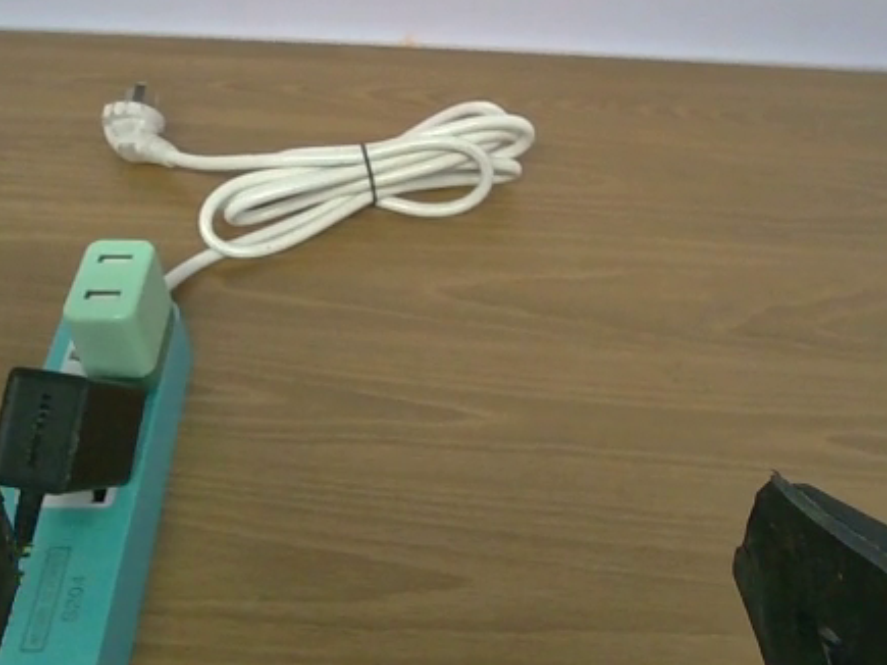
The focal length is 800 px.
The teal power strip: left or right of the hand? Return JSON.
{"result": "left"}

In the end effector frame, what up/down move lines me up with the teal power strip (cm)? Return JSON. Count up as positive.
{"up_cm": -13.5}

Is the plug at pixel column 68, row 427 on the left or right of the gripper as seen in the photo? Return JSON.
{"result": "left"}

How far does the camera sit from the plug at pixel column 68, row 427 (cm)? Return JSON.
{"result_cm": 23.0}

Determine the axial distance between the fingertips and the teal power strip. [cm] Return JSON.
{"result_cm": 9.0}

